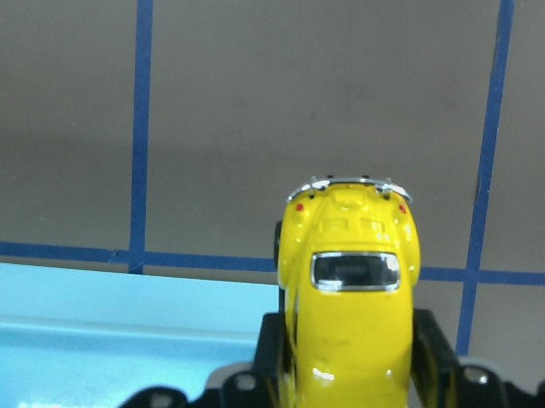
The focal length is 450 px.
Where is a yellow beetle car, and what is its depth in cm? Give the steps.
Position in the image: (350, 282)
Opposite edges: (284, 292), (411, 292)
Apparent size = 411 - 284 = 127 px
Real size: about 4.2 cm
Depth = focal length * real size / apparent size = 450 * 4.2 / 127 = 14.9 cm
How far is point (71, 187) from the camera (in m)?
0.307
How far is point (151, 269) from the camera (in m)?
0.316
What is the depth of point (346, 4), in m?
0.301
